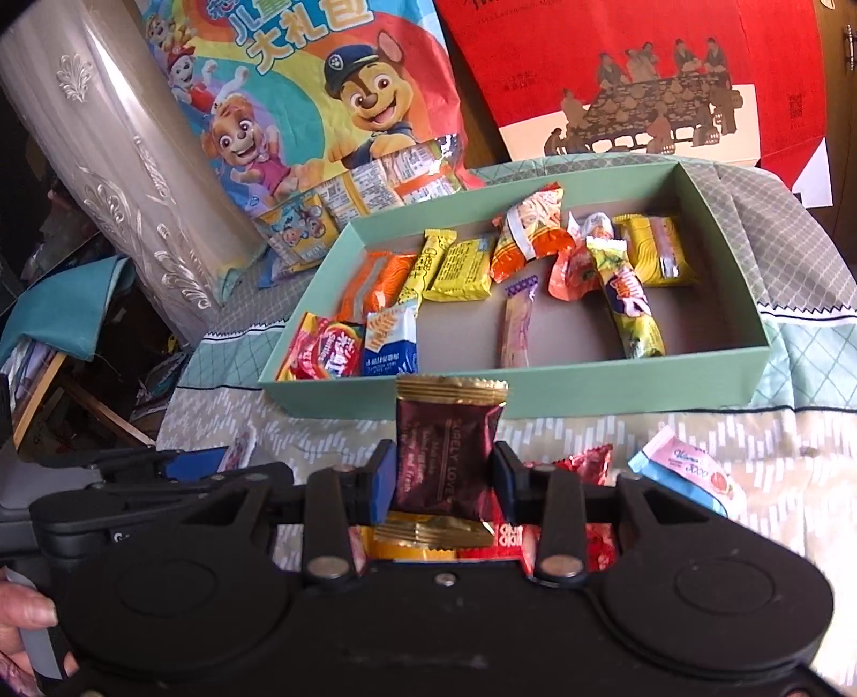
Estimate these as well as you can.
For the cartoon gift bag at (290, 93) to get to the green box at (709, 378), it must be dragged across the image to the right.
With the maroon chocolate packet at (448, 420) as reference, camera depth of the cartoon gift bag at (290, 93): farther.
Toward the cartoon gift bag at (290, 93), the green box at (709, 378) must move in the image in this vertical direction: up.
